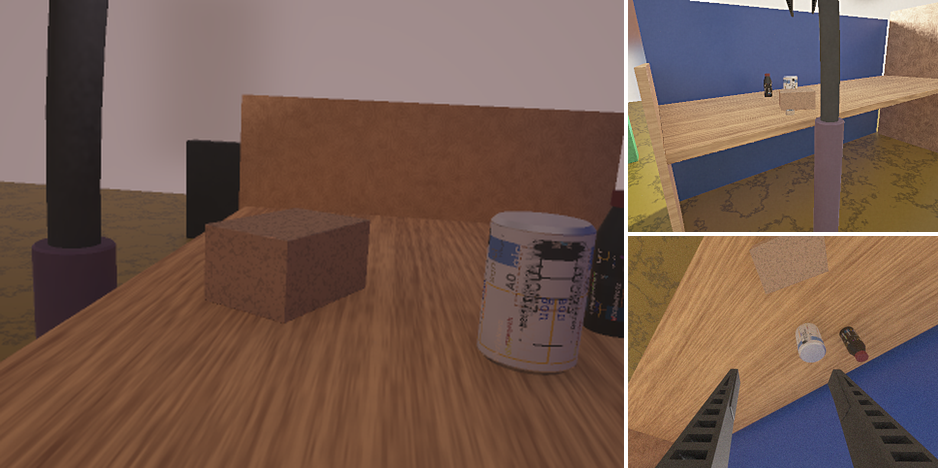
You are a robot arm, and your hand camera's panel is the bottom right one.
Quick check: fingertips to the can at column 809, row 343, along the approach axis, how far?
Still 25.6 cm.

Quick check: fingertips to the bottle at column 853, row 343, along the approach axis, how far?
Still 27.2 cm.

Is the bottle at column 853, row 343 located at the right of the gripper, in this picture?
yes

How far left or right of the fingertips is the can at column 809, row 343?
Close to 9.9 cm to the right.

